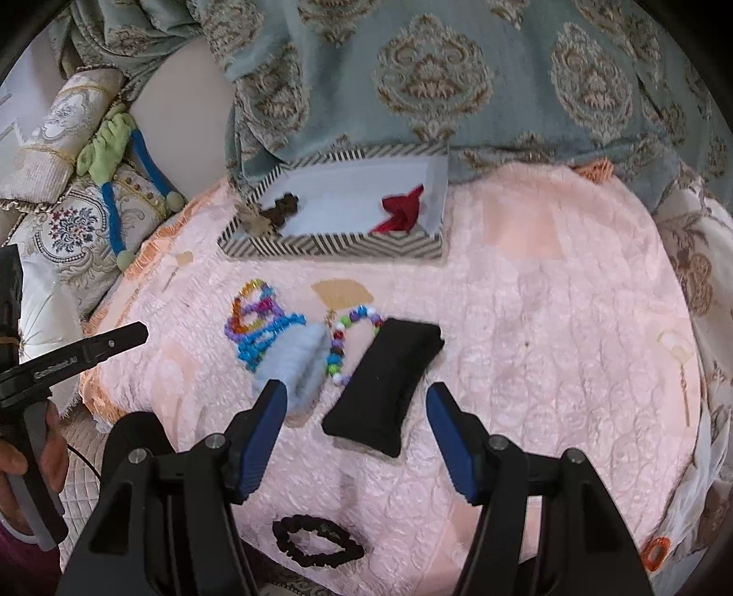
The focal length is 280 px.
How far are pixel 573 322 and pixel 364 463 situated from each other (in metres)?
0.214

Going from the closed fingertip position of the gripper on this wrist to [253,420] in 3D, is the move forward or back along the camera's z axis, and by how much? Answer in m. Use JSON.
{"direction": "back", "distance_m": 0.043}

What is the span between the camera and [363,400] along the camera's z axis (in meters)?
0.187

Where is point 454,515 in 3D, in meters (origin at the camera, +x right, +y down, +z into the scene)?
(0.066, 0.133, 0.141)

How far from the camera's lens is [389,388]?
0.186 metres

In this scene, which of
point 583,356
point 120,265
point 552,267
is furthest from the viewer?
point 120,265

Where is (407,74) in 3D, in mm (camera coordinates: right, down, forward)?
(90, -403, 339)

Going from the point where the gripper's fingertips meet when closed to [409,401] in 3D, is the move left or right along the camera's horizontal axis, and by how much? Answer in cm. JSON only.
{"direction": "right", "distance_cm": 3.9}

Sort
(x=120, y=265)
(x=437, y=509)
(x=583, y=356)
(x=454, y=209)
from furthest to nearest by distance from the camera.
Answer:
1. (x=120, y=265)
2. (x=454, y=209)
3. (x=583, y=356)
4. (x=437, y=509)

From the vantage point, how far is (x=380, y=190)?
394 mm

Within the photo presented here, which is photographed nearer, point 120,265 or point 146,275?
point 146,275

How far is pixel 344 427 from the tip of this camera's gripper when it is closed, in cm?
6.3

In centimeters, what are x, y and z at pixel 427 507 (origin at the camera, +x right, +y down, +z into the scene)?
(4.8, 12.8, 14.8)

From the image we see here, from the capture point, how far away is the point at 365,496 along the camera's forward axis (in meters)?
0.163

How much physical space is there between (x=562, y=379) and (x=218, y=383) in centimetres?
31.6

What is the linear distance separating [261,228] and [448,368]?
1.011ft

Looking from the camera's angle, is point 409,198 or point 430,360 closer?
point 430,360

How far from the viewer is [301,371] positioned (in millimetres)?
209

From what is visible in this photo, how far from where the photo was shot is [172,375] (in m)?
0.286

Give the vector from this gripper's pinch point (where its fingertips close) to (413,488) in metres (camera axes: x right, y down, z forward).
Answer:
(0.039, 0.080, 0.028)

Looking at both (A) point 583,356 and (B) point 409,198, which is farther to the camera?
(B) point 409,198

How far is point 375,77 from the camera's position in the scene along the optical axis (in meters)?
0.358

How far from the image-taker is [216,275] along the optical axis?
0.385 metres

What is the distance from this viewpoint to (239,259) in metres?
0.393

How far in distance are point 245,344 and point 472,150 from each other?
1.435 ft

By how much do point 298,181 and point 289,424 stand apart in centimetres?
43.2

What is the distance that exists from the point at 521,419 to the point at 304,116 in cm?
56.5
